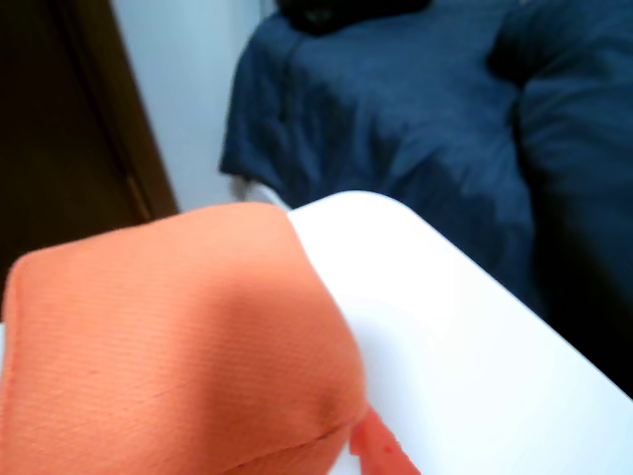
pixel (594,195) camera distance - 243 mm.
estimated depth of pixel (426,213) - 359 mm.
3D dist pixel (566,346) to pixel (431,153) - 249 mm.
pixel (566,346) range from camera - 139 mm.
pixel (420,308) z distance from camera - 144 mm.
pixel (431,153) depth - 350 mm.
range to pixel (398,428) - 116 mm.
